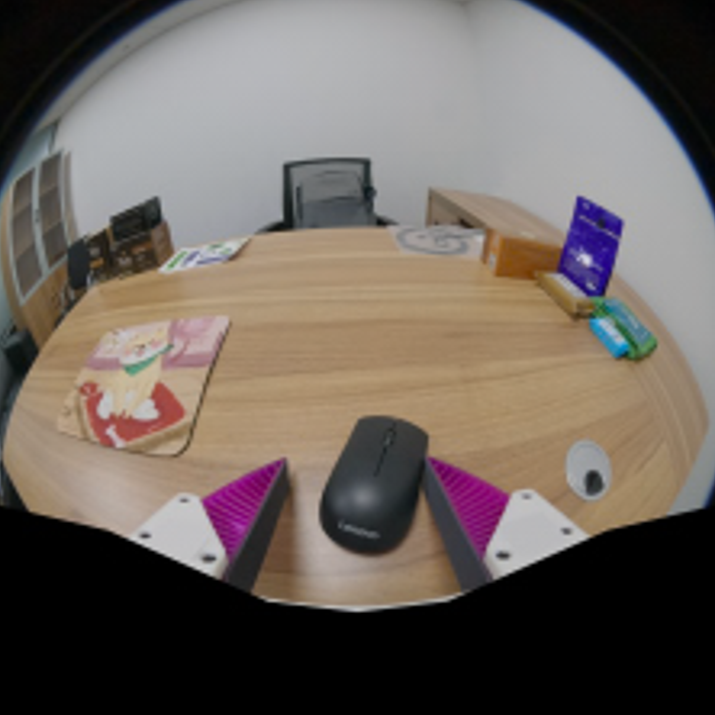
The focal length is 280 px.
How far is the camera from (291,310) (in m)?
0.352

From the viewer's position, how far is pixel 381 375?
0.893ft

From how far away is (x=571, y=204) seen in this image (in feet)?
2.419

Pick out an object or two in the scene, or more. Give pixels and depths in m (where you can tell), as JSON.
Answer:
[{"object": "black mouse", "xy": [371, 481], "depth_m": 0.160}, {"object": "black office chair", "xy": [330, 191], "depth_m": 1.057}, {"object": "long wooden table", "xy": [368, 336], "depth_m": 0.315}, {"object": "purple box", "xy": [594, 239]}, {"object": "picture mouse mat", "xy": [156, 378], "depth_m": 0.260}]

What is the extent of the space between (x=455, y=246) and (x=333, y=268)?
0.277 meters

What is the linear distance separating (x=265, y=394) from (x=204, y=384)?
0.230 ft

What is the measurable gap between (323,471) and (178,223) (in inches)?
78.81

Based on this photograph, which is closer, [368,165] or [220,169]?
[368,165]

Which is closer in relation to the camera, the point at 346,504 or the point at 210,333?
the point at 346,504

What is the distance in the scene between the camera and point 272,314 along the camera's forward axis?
0.348 metres

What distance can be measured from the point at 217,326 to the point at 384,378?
219 mm

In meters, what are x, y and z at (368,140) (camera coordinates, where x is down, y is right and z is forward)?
(-1.244, 0.064, 1.254)

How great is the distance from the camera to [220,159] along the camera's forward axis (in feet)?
4.029

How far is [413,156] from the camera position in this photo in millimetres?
1322

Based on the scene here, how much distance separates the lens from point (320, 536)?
162 mm

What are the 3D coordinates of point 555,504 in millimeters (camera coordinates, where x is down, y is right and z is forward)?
(121, 163, 162)

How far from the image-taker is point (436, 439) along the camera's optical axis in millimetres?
219

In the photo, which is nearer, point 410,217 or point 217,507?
point 217,507
